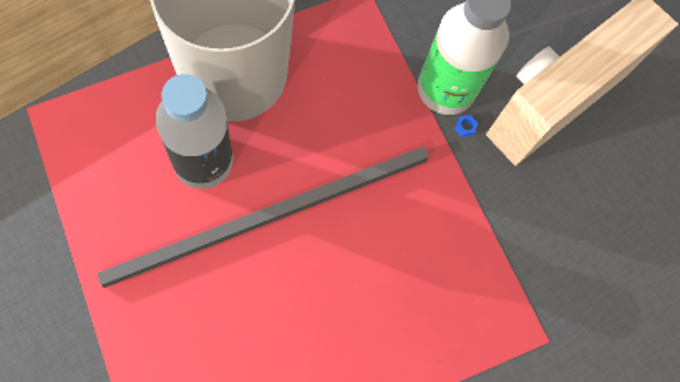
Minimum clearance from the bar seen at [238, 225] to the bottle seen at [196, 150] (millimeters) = 36
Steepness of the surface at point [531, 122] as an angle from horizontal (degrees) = 90
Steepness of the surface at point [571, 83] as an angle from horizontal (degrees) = 0
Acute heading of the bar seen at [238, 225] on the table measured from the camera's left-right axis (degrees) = 23
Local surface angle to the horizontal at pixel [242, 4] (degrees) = 88
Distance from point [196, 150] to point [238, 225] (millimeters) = 90
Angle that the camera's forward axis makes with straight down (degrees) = 17
